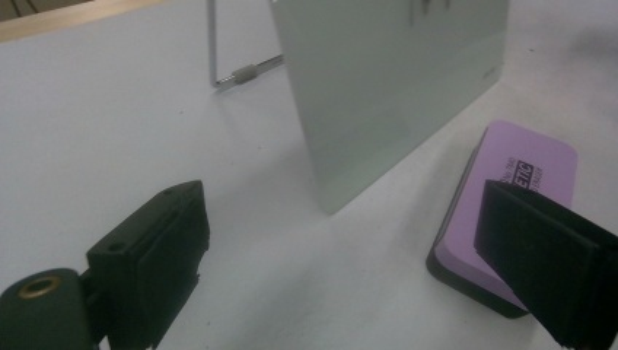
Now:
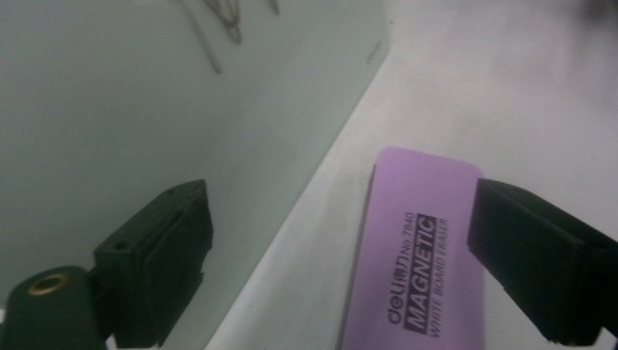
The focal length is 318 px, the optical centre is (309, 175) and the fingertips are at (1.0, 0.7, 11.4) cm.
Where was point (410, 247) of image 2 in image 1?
[511, 176]
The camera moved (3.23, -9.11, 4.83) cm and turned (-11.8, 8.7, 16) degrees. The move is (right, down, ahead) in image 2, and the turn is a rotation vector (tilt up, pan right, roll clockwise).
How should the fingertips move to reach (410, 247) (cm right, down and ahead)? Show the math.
In image 1: (511, 176)
Lens distortion: small
Without the rotation = (511, 176) rotated by (11.8, -8.7, -16) degrees = (439, 65)
Shift in y = 65 - 247 = -182 px
Pixels from centre = 65 - 175 = -110 px
Depth = (focal length * move down - pixels from centre * move ahead) / shift = (318 * (-9.11) - (-110) * 4.83) / (-182) = (-2896.98 - (-531.3)) / (-182) = -2365.68 / (-182) = 13.0 cm
Right of the camera = (x - centre x) * depth / focal length = (410 - 309) * 13.0 / 318 = 4.1 cm
Down from the camera = (y - centre y) * depth / focal length = (247 - 175) * 13.0 / 318 = 2.9 cm
From the fingertips = (right, down, depth) - fingertips = (4.1, 2.9, 13.0) - (1.0, 0.7, 11.4) = (3.1, 2.2, 1.6) cm
If I closed now, would that point be between the fingertips? no
